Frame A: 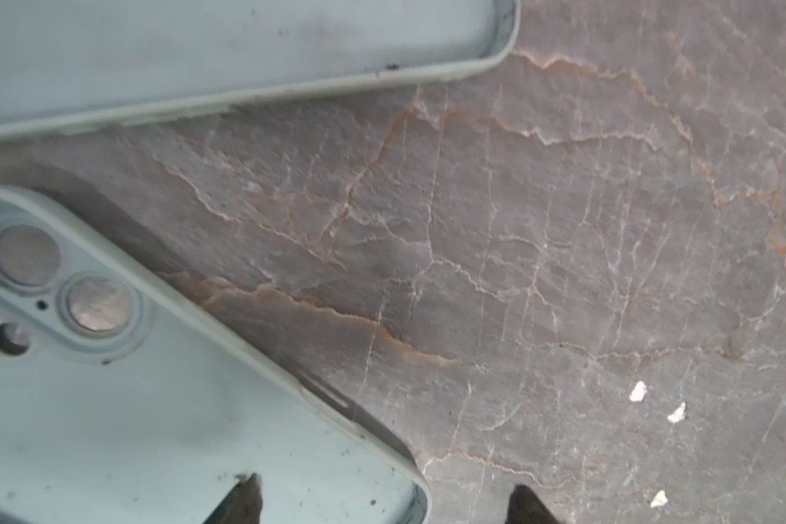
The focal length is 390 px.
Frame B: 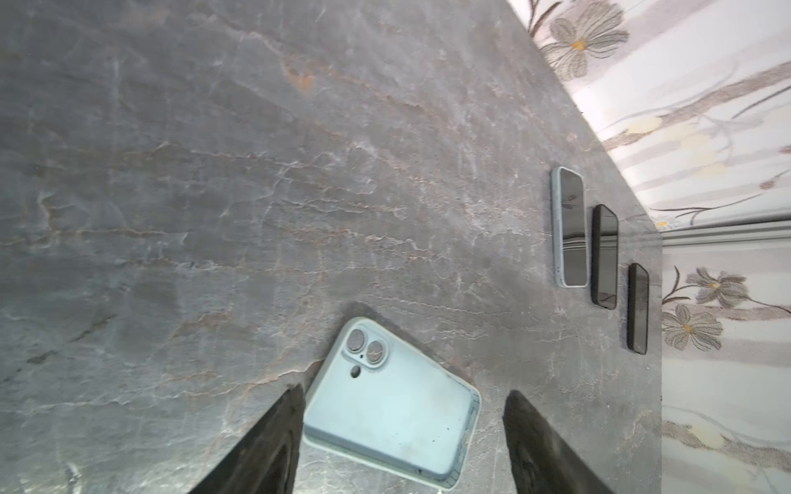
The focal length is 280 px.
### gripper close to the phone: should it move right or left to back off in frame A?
right

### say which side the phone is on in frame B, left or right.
right

